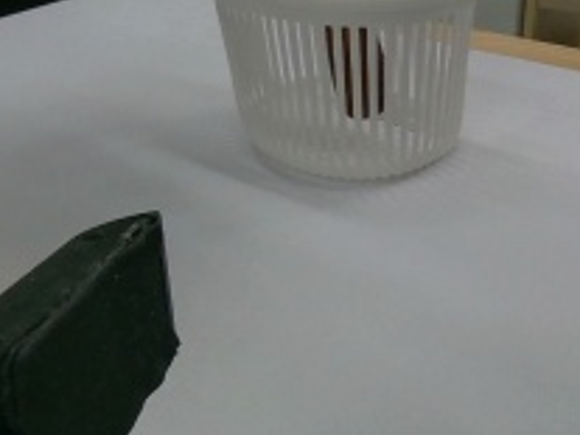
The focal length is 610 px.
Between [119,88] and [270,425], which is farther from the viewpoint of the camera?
[119,88]

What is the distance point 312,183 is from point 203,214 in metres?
0.055

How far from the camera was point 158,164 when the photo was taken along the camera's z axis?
0.346m

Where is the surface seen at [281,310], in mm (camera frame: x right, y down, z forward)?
(-2, 36, 240)

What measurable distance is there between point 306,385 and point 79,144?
231 millimetres

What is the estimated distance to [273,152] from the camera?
321mm

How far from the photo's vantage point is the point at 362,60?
0.883 feet

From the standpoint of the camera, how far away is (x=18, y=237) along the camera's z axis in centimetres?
30.2

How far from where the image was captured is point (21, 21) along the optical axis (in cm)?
59.3

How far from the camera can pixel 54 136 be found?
0.387 m

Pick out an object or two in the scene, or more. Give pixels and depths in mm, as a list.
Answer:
- white basket (343, 54): 267 mm

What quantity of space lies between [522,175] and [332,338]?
0.460 feet

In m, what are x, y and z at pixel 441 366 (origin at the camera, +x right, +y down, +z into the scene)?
(0.052, 0.051, 0.206)

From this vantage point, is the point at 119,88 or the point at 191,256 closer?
the point at 191,256

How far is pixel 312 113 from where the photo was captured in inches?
11.33

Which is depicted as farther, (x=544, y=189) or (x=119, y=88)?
(x=119, y=88)

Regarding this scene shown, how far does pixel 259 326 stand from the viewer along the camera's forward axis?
0.767 ft

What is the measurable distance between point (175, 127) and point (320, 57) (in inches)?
5.55
